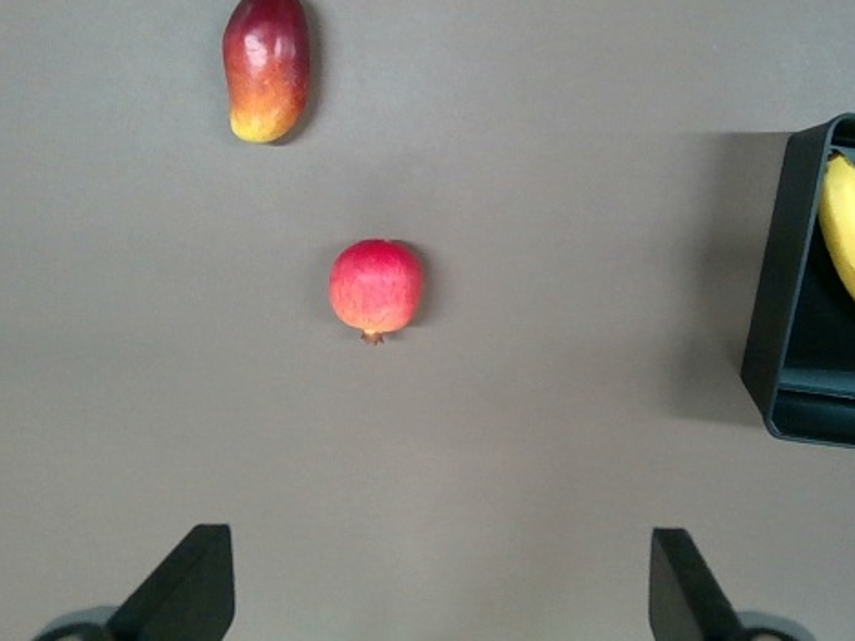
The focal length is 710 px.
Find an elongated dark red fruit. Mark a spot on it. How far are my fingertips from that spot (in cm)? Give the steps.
Where the fingertips would meet: pixel (441, 565), depth ≈ 16.4 cm
Elongated dark red fruit: pixel (266, 37), depth ≈ 54.1 cm
Forward = object depth − fingertip depth = 54.1 − 16.4 = 37.7 cm
Right of the fingertips ≈ -15.8 cm
Down from the fingertips ≈ -26.1 cm
Straight-line distance = √(forward² + right² + down²) = √(37.7² + (-15.8)² + (-26.1)²) = 48.5 cm
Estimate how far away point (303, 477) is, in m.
0.676
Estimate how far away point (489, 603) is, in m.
0.691
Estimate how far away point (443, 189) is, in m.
0.612
